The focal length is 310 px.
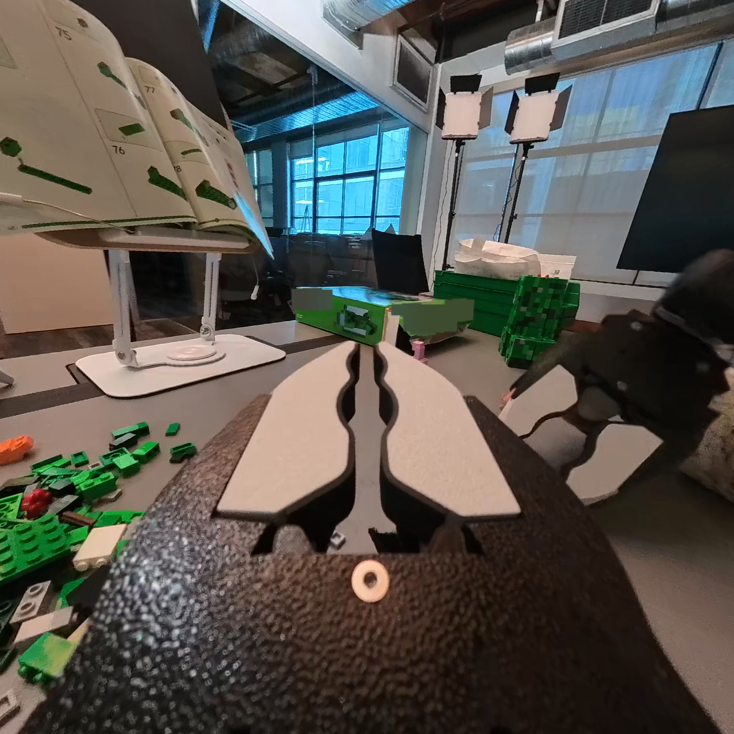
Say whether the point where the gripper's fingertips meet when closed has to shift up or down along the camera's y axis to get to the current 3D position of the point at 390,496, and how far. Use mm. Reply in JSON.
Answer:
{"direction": "down", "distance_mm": 39}

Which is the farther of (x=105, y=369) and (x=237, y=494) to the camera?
(x=105, y=369)

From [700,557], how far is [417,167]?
16.155 feet

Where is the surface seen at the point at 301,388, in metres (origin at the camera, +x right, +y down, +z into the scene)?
(-0.021, 0.007, 0.098)

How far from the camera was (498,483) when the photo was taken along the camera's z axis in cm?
6.9

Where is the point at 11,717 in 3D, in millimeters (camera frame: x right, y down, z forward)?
(-124, 122, 107)

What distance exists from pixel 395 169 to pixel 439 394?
550.0 cm

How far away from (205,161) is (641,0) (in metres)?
3.815

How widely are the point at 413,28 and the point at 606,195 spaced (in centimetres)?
273.1

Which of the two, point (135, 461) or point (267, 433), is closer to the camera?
point (267, 433)

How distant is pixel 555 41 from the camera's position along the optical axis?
2.616m

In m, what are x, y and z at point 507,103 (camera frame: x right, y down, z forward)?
(1.655, -3.106, 3.628)

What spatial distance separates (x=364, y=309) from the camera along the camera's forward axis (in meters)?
0.558

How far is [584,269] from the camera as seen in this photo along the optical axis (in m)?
3.577

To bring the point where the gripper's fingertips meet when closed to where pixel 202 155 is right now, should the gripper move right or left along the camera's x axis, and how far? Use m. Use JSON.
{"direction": "left", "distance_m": 0.195}

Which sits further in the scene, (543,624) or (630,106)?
(630,106)

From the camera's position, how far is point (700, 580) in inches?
6.95

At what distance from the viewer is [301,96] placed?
4162mm

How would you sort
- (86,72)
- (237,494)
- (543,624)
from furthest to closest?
(86,72)
(237,494)
(543,624)

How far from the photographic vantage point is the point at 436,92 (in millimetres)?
3775

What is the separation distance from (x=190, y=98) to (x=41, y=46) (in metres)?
0.196

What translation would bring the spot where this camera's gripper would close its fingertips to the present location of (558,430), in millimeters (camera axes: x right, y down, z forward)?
(202, 76, 183)

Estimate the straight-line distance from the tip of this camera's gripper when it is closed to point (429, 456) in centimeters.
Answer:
7.6

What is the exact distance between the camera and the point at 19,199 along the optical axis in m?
0.227

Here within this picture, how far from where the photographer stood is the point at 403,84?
3.349 meters

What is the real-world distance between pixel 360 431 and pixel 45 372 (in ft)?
1.257

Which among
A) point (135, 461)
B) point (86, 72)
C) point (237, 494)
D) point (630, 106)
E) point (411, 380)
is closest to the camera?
point (237, 494)
